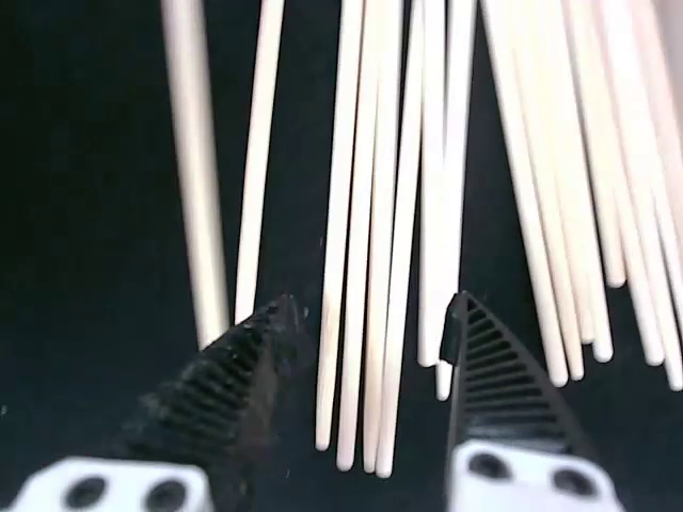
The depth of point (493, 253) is 15.5 centimetres.
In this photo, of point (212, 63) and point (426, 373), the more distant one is point (426, 373).
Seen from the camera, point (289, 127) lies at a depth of 13.8 centimetres.
